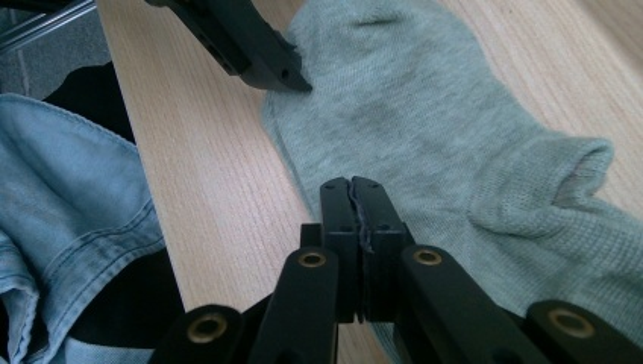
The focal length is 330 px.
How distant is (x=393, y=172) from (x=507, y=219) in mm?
37

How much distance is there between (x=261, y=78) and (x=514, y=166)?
0.282 feet

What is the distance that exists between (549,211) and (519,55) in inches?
2.29

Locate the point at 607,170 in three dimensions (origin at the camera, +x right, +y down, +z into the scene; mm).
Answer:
(89, -3, 102)

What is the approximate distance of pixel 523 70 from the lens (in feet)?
0.375

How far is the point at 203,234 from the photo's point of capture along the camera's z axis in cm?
12.3

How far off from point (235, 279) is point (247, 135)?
54 millimetres

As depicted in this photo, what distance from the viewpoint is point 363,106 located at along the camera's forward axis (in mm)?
118

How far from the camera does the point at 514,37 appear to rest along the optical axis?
4.63 inches

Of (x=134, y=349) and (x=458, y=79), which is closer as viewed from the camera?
(x=458, y=79)

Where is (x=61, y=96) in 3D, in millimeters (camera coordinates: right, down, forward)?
(-200, -66, 252)

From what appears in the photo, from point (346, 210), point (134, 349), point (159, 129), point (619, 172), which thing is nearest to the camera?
point (346, 210)

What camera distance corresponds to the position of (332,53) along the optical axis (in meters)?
0.119

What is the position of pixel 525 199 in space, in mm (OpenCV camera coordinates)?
(61, 5, 98)

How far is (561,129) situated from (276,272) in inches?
4.19

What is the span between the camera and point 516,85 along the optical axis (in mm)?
114

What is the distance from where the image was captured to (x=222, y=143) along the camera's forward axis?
0.131 meters

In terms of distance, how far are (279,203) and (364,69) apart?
0.057 meters

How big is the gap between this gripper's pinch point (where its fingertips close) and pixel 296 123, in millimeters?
35

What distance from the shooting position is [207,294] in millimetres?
118

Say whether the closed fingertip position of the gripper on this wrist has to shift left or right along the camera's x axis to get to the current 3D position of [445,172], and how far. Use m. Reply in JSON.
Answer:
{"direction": "right", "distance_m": 0.032}

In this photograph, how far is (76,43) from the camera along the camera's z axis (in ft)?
3.244

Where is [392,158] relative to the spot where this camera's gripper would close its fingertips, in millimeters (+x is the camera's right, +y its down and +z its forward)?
(16, -15, 2)

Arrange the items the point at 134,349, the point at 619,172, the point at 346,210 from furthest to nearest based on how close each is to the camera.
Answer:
the point at 134,349, the point at 619,172, the point at 346,210

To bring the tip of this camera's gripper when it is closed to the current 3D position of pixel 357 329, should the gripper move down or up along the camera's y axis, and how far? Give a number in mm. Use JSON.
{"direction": "down", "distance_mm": 41}

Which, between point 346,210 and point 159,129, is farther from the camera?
point 159,129
